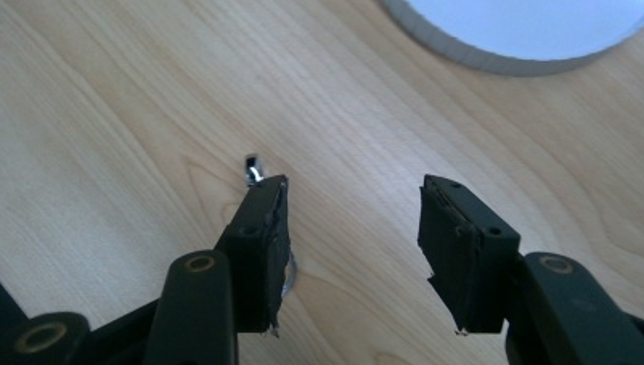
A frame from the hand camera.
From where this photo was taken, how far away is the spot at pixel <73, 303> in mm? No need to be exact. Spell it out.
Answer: one hundred sixty-one millimetres
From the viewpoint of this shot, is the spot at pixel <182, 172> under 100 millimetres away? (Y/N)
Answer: N
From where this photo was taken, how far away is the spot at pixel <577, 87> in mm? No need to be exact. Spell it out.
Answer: one hundred eighty-four millimetres
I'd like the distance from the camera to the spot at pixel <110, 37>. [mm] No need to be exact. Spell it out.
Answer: one hundred eighty-six millimetres
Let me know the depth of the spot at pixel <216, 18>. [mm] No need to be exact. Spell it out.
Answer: one hundred eighty-nine millimetres
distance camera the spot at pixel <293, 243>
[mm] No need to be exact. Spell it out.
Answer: one hundred sixty-seven millimetres
